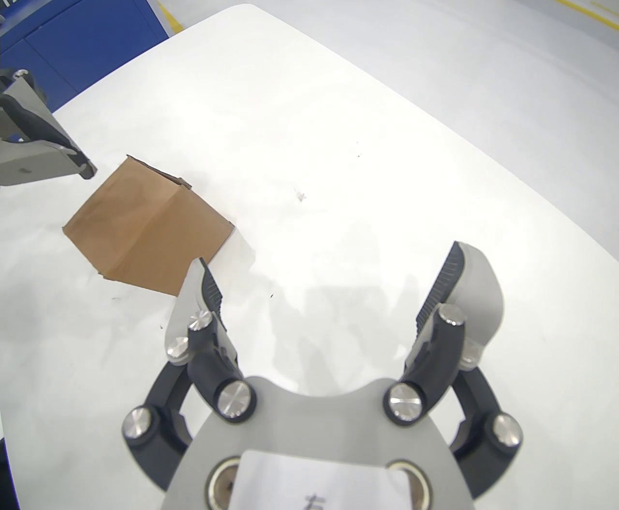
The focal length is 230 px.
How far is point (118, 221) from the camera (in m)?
0.151
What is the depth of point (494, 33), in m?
1.392
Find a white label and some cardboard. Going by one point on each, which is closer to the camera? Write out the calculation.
White label: pixel (269, 480), depth ≈ 4.3 cm
Cardboard: pixel (140, 229), depth ≈ 14.6 cm
Comparison: 4.3 < 14.6
Closer: white label
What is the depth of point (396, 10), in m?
1.627
